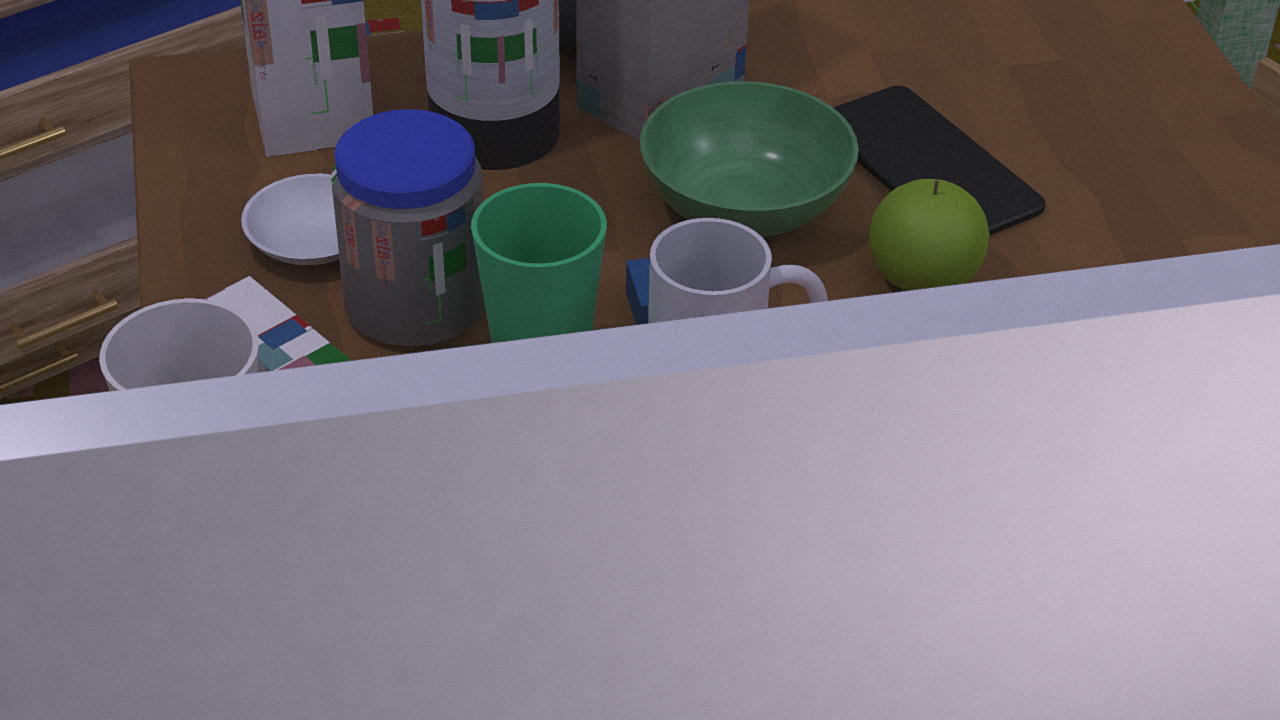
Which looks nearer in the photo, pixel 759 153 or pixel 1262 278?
pixel 1262 278

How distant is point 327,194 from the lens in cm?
131.6

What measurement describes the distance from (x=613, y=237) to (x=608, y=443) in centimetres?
77.5

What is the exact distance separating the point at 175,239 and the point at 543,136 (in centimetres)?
24.8

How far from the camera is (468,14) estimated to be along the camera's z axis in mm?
1277

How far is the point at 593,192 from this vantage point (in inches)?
52.78

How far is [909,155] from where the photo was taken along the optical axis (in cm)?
136.3

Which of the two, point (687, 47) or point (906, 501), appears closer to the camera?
point (906, 501)

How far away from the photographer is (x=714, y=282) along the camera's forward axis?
1173 mm

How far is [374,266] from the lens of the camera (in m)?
1.181

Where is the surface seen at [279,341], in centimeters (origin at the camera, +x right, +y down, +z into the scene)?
(-20.5, -1.1, 116.8)

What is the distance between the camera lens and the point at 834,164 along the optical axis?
132.5cm

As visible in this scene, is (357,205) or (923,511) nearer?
(923,511)

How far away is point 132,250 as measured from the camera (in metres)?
2.249

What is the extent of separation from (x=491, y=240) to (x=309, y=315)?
0.485 feet

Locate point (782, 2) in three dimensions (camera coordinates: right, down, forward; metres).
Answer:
(0.105, -0.264, 1.515)

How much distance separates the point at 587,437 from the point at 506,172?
0.837m
